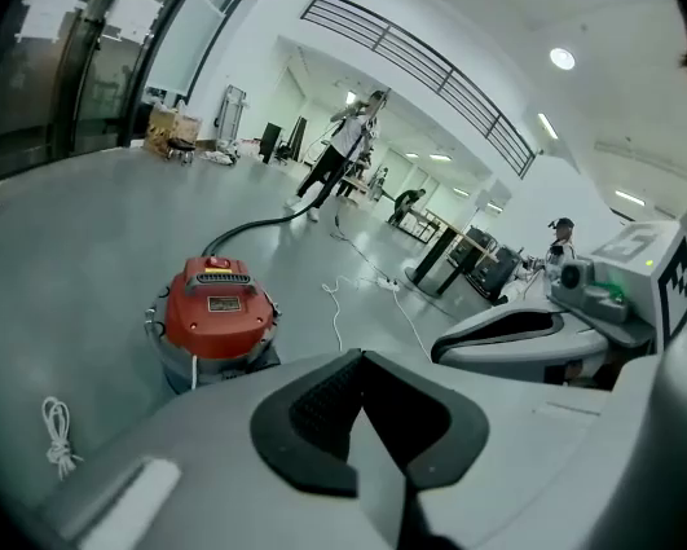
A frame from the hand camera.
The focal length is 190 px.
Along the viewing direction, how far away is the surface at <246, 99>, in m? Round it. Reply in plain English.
2.6 metres.
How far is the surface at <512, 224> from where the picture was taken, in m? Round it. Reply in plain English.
Around 3.6 metres.
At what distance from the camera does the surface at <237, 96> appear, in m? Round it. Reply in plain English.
I'd estimate 2.2 metres.
